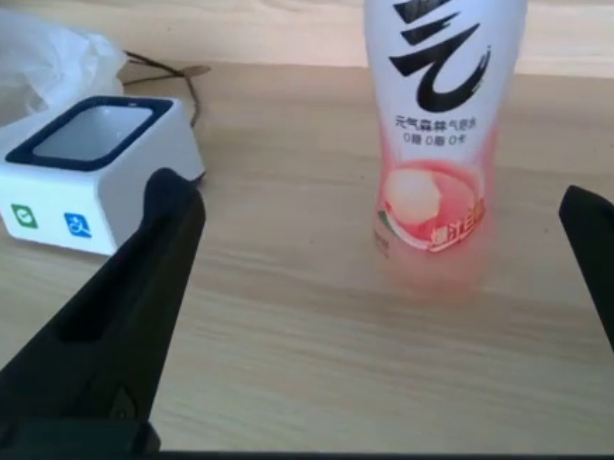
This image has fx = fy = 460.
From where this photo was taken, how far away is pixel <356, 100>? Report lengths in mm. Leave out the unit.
482

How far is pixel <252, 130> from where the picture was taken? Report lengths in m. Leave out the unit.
0.456

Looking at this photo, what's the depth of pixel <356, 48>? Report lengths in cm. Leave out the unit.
55.8

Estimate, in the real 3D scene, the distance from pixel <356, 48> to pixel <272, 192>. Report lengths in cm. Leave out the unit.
29.1

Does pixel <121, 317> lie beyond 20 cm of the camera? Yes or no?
No

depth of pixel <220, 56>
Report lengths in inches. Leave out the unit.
25.4

